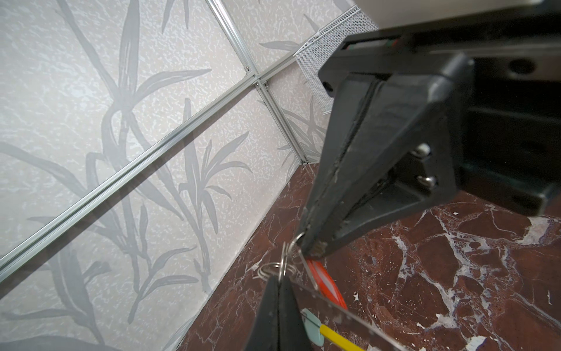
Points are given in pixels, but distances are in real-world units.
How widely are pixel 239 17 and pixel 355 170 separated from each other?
0.78 metres

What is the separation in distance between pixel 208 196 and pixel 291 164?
39.6 centimetres

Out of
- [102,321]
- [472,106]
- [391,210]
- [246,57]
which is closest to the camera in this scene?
[472,106]

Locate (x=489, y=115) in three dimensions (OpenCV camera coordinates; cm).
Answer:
(7.4, -1.9, 6.9)

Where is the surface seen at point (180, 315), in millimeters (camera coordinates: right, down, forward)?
(-281, 374, 558)

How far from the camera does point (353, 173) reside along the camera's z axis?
78 millimetres

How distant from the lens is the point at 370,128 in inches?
2.98

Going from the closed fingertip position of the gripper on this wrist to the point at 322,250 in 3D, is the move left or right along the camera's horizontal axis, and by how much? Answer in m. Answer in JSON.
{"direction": "right", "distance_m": 0.021}

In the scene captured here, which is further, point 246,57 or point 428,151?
point 246,57

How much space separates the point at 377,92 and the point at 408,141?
2.3 centimetres

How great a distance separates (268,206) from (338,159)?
690 millimetres

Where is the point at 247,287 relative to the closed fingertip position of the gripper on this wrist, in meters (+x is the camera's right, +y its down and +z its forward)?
(-0.086, 0.231, 0.433)

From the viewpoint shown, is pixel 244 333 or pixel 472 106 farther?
pixel 244 333

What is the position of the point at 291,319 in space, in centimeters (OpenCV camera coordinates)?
(0.4, 4.6, 6.7)

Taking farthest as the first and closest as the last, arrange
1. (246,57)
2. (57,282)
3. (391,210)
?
(246,57) → (57,282) → (391,210)

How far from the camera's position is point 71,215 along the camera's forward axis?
0.40 m

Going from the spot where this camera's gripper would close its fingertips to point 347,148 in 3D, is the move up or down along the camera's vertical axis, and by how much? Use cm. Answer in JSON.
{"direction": "up", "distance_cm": 6.1}

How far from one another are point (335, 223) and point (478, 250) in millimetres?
390

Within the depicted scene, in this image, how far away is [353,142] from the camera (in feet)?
0.26

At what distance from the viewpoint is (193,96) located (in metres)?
0.61

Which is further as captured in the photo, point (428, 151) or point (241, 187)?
point (241, 187)

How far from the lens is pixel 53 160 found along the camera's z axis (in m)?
0.41

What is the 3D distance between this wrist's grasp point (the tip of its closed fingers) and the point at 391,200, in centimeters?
7.0

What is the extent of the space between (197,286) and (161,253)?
0.15 metres

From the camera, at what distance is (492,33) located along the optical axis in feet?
0.21

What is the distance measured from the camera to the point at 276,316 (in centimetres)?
6.9

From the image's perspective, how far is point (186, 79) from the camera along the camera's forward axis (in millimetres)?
604
